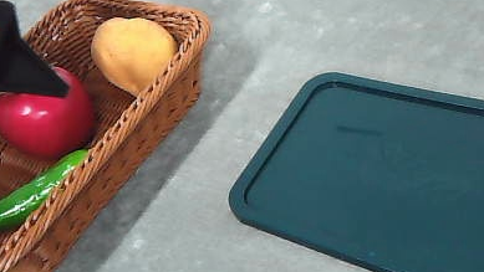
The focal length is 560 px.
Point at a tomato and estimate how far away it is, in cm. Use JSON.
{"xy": [42, 121], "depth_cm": 46.5}
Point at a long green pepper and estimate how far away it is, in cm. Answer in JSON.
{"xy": [3, 208], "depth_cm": 44.2}
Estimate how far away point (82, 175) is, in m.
0.407
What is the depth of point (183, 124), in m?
0.507
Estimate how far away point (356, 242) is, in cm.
38.6
